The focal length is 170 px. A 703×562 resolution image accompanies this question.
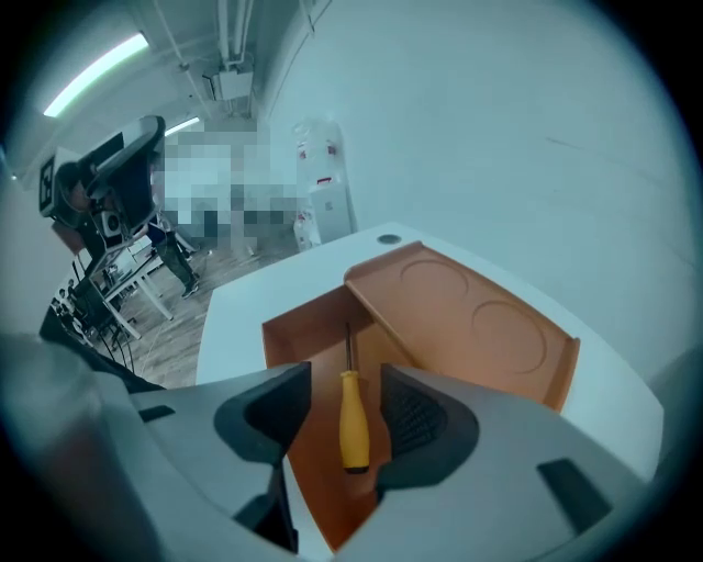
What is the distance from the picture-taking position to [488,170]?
0.38 metres

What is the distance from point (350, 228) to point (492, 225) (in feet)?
3.35

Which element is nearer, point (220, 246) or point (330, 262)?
point (330, 262)

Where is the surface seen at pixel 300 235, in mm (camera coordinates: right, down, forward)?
(-639, -593, 2007)

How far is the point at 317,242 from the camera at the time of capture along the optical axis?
1.33 metres

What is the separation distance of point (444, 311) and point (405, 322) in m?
0.04

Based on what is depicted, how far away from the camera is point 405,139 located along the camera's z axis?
57.6cm

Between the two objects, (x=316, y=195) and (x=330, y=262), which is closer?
(x=330, y=262)

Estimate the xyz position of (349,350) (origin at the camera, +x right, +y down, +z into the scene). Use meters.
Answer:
(-0.002, 0.088, 0.205)

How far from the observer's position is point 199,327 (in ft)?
4.60

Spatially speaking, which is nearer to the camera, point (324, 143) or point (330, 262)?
point (330, 262)

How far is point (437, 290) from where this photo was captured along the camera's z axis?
181 mm

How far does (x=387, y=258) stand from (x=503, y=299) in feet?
0.51

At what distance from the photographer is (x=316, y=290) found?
1.076 feet

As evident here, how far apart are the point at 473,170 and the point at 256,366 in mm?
779

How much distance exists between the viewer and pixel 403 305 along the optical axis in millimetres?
175

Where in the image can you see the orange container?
(472, 329)

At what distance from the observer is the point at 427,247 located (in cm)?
24.0

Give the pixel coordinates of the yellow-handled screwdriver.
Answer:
(352,417)
